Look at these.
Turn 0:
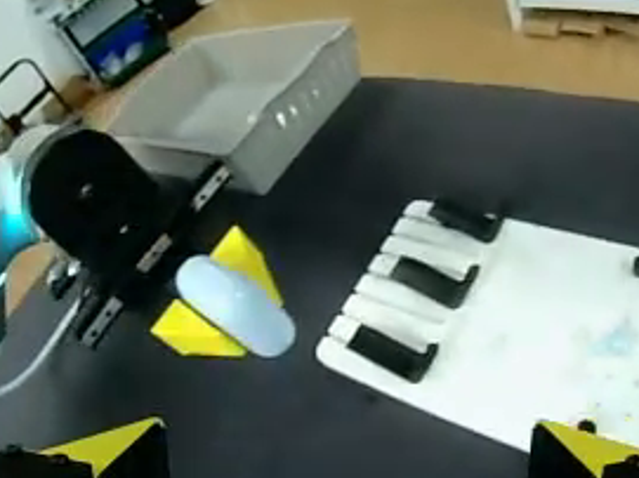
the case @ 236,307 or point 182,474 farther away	Point 182,474.
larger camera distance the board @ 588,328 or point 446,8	Point 446,8.
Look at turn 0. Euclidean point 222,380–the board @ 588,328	281 millimeters.
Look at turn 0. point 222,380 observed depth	394 millimeters.
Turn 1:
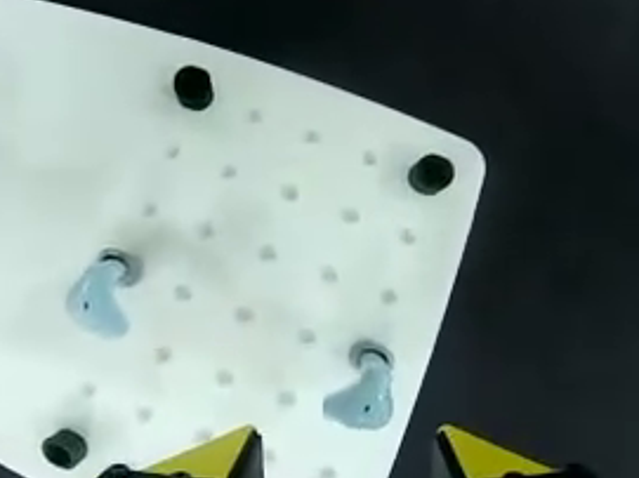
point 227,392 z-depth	146 millimeters.
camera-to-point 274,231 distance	155 millimeters.
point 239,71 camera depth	161 millimeters.
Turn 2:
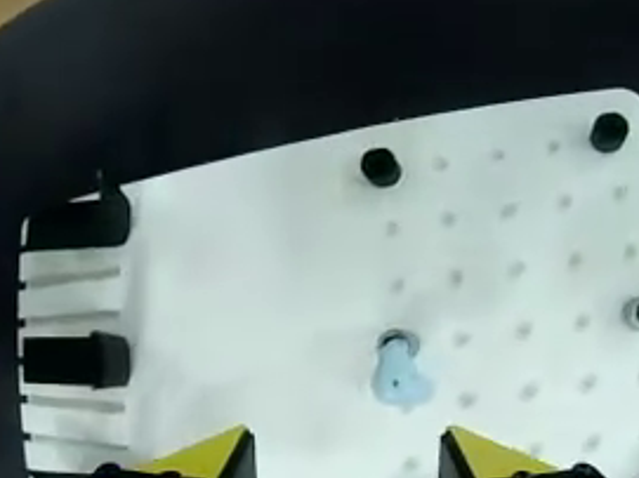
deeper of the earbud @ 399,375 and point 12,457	Point 12,457.
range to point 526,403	144 millimeters.
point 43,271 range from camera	231 millimeters.
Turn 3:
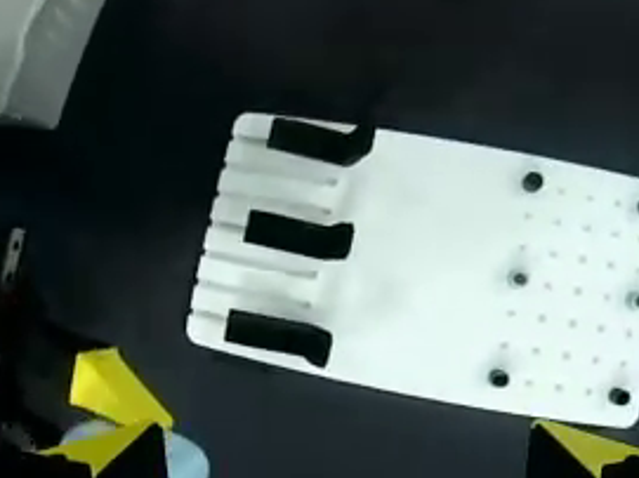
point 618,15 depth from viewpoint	295 millimeters.
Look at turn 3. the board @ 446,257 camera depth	292 millimeters.
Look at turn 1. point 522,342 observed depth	164 millimeters.
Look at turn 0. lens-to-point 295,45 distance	639 millimeters.
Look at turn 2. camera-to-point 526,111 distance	163 millimeters.
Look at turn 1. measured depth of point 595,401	164 millimeters.
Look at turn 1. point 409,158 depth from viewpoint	163 millimeters.
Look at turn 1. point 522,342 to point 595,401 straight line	43 millimeters.
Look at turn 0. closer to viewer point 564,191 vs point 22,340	Point 564,191.
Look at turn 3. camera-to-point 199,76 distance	355 millimeters.
